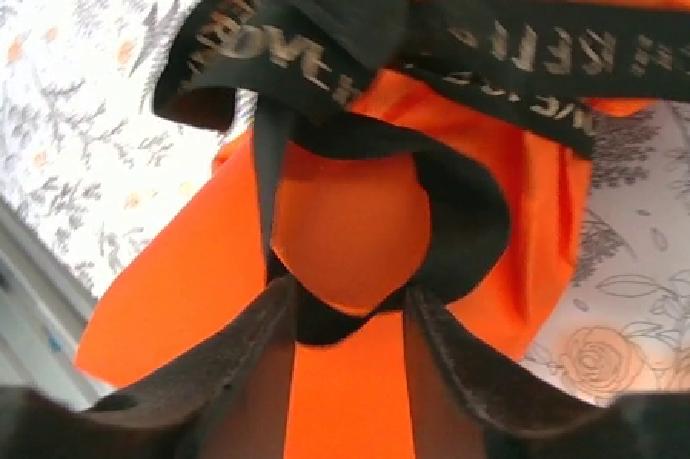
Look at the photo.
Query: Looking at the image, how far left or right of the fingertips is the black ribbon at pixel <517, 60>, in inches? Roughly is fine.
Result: My estimate is 2 in right.
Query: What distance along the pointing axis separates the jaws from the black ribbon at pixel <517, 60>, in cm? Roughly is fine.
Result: 6 cm or so.
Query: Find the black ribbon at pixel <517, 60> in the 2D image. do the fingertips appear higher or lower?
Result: In the 2D image, the fingertips appear lower than the black ribbon at pixel <517, 60>.
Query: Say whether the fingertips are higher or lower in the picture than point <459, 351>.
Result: In the picture, the fingertips appear higher than point <459, 351>.
